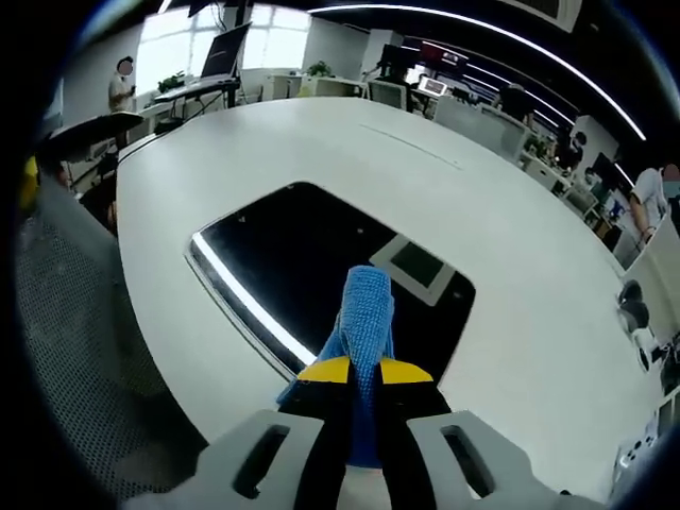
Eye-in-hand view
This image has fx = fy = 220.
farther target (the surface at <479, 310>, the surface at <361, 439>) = the surface at <479, 310>
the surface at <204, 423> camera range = 8.2 cm
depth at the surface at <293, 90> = 376.4 cm
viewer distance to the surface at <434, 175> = 36.5 cm
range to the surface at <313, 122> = 47.8 cm
